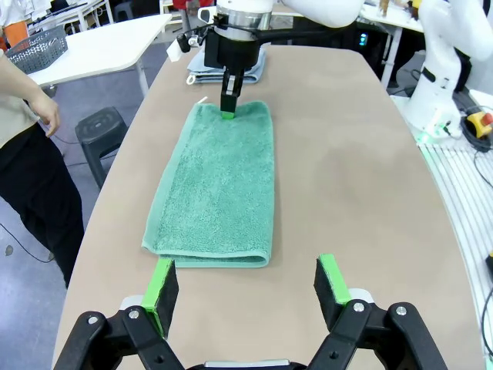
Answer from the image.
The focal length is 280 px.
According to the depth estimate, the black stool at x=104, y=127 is 131.2 cm from the camera.
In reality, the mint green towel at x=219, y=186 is 18.2 cm wide.
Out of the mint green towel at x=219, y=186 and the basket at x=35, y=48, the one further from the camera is the basket.
